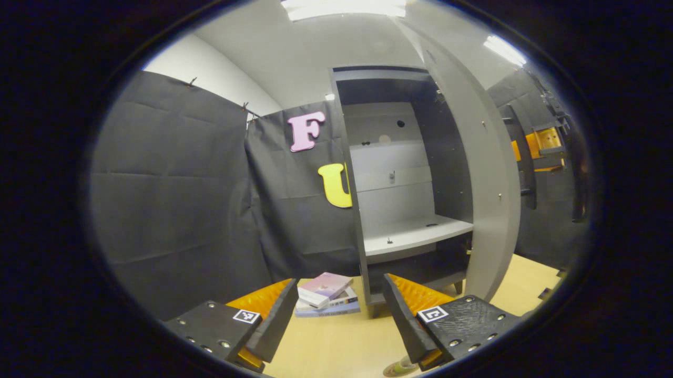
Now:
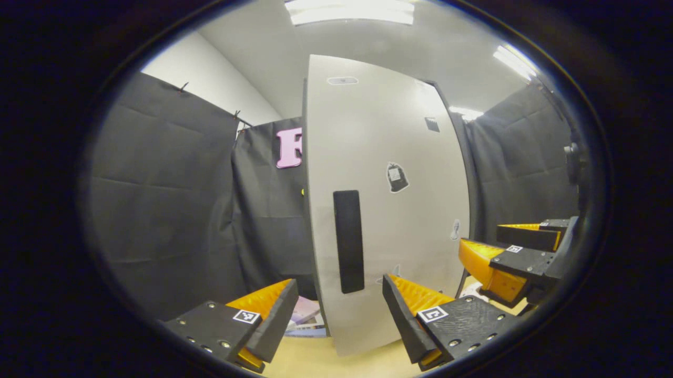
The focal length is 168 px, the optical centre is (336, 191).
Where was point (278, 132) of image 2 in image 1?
[289, 119]
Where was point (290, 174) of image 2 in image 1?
[305, 157]
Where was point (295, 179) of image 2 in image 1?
[311, 161]
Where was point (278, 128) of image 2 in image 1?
[289, 116]
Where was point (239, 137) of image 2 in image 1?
[250, 126]
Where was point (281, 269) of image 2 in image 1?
[303, 249]
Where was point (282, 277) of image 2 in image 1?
[305, 258]
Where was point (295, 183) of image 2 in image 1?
[311, 165]
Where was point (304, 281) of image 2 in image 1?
[326, 259]
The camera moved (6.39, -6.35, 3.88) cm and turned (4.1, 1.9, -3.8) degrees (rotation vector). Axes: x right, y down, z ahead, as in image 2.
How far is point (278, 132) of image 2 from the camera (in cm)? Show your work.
Same point in image 1: (289, 119)
Lens distortion: too large to triangulate
Depth by eye ≈ 84.9 cm
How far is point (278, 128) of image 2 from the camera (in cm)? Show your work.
Same point in image 1: (289, 116)
Lens distortion: too large to triangulate
Depth by eye ≈ 85.8 cm
